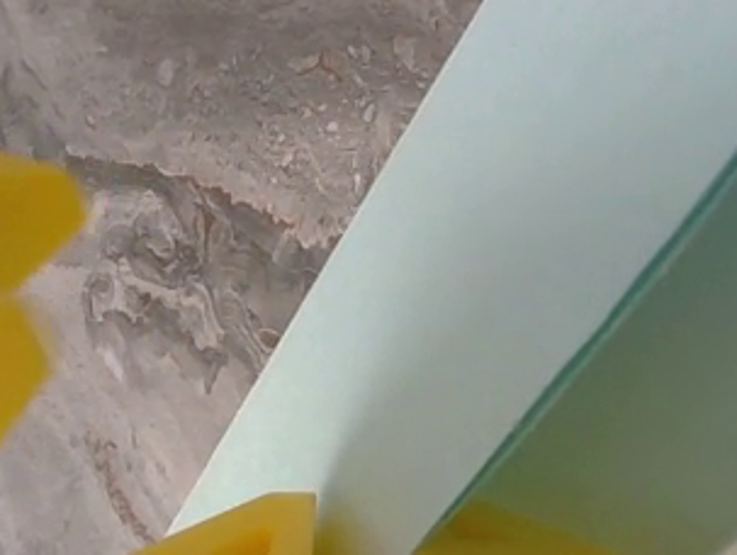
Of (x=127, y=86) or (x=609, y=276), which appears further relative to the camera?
(x=127, y=86)

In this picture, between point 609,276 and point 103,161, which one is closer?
point 609,276

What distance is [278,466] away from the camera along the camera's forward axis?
3.96 inches

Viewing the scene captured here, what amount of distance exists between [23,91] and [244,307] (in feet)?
0.684

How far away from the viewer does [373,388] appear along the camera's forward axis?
0.087 metres

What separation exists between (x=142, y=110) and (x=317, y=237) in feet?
0.383

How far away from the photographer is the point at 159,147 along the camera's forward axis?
0.347m

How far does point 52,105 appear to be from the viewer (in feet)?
1.368

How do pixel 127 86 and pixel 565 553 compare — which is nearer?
pixel 565 553

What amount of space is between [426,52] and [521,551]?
184 millimetres

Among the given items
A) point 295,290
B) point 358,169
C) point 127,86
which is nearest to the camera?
point 358,169

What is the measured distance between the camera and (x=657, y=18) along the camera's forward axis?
6.5 cm

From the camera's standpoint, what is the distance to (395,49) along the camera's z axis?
25.3 centimetres

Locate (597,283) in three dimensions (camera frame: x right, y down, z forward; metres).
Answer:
(0.016, 0.000, 0.066)

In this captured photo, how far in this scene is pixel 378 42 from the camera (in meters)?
0.258

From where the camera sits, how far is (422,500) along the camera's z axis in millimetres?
78

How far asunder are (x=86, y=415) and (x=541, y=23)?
34.9 cm

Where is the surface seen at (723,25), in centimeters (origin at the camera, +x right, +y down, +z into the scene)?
(2.3, -1.6, 6.0)

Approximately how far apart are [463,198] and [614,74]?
18 mm

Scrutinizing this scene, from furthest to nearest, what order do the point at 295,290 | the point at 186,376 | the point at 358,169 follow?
1. the point at 186,376
2. the point at 295,290
3. the point at 358,169

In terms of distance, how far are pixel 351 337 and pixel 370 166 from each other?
0.173 m

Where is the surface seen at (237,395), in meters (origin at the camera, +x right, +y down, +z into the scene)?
(-0.042, 0.037, 0.311)

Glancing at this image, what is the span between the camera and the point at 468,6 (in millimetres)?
234
